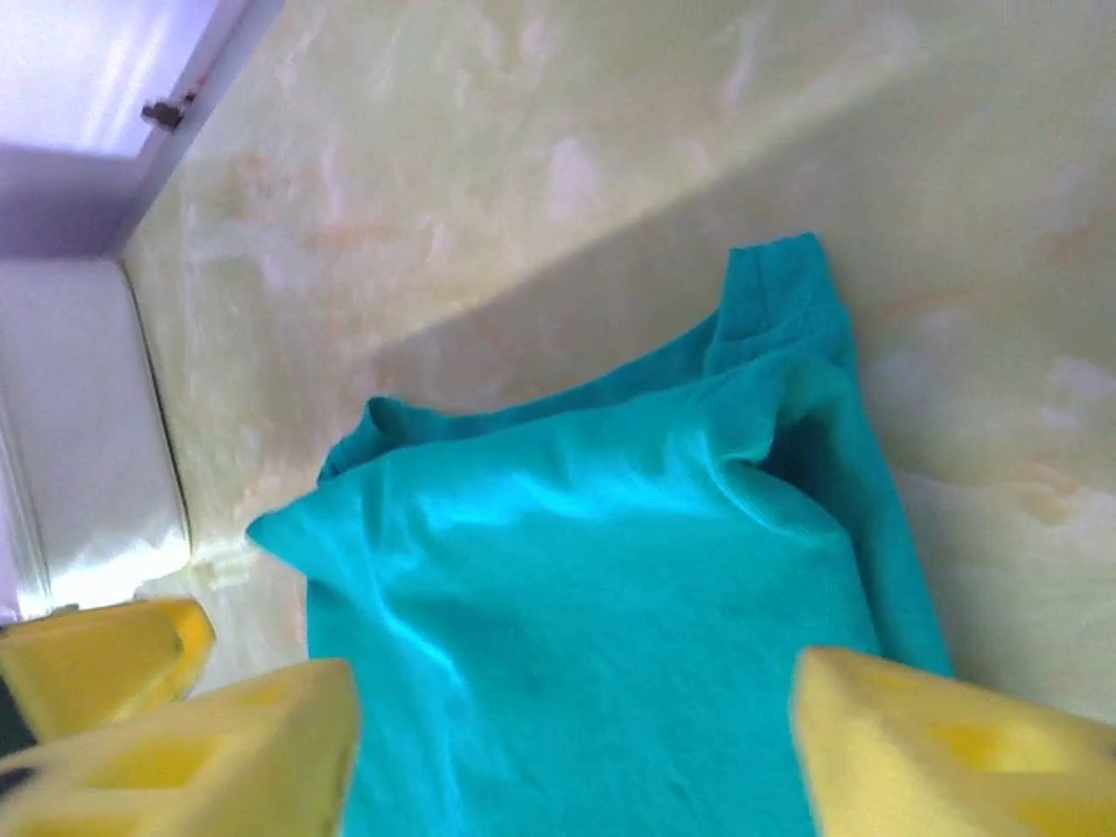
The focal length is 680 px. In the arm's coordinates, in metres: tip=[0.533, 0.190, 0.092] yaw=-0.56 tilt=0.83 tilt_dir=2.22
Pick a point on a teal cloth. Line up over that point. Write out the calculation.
Teal cloth: at (571, 588)
Where the gripper would land: (765, 578)
Gap right in the image ≈ -0.043 m
Gap up in the image ≈ -0.012 m
Image right, in the arm's axes = (cos(yaw), sin(yaw)) = (cos(-0.56), sin(-0.56)) = (0.847, -0.531)
Image up, in the arm's axes = (-sin(yaw), cos(yaw)) = (0.531, 0.847)
Move = gap right · image right + gap up · image up = -0.043 · (0.847, -0.531) + (-0.012) · (0.531, 0.847) = (-0.043, 0.013) m
Target = tip + move = (0.533, 0.190) + (-0.043, 0.013) = (0.490, 0.203) m
Distance to move = √((-0.043)² + 0.013²) = 0.045 m
Lined up before the move (within 0.02 m)? 0.045 ≥ 0.02, so no
